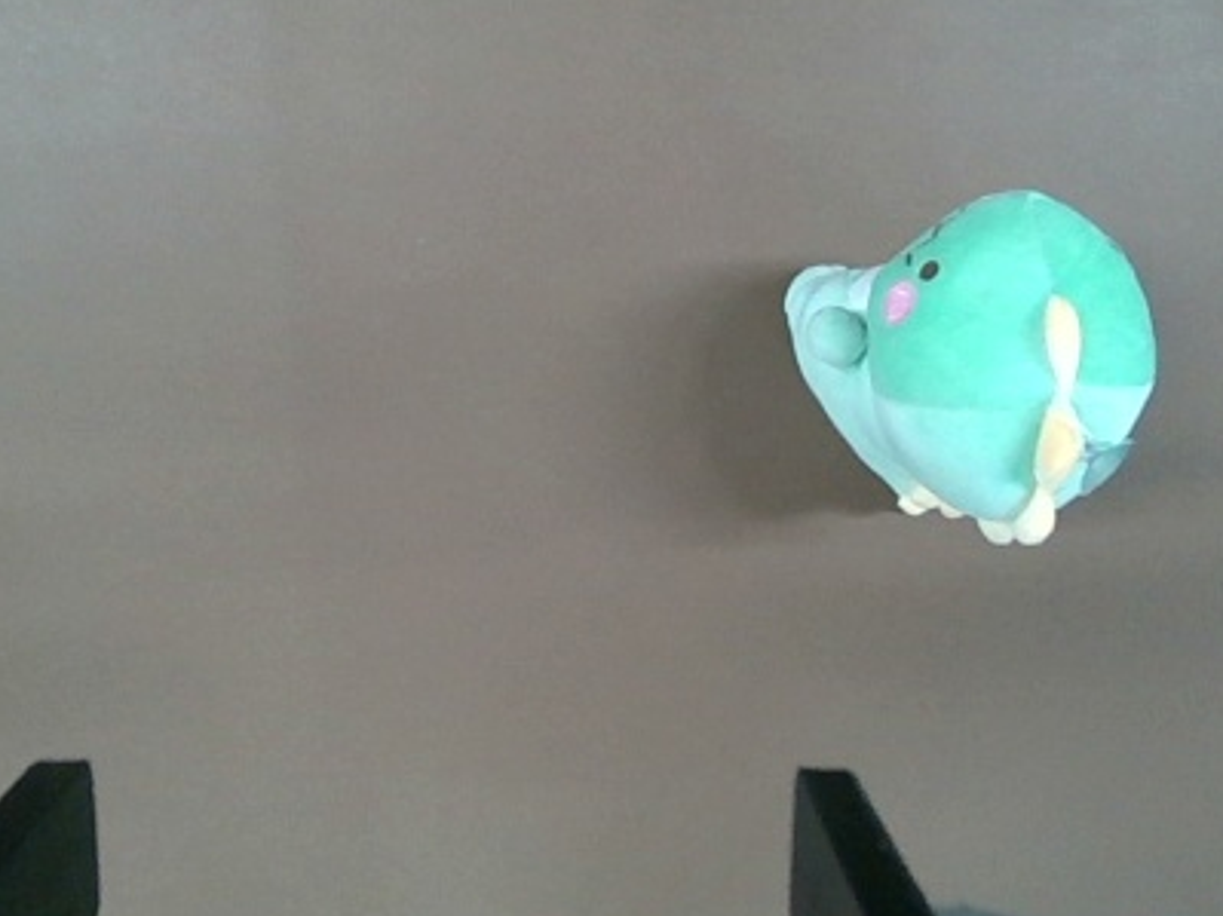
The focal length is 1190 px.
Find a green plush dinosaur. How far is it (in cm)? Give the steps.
Position in the image: (979, 363)
Opposite edges: (931, 230), (1052, 528)
Size in pixels = √((1052 − 931)² + (528 − 230)²) = 322 px
Actual size ≈ 12.1 cm
Depth = focal length × actual size ÷ size in pixels = 1190 × 12.1 ÷ 322 = 44.7 cm
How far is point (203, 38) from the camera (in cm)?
58.6
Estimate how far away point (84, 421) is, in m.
0.616
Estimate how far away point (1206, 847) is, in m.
0.640
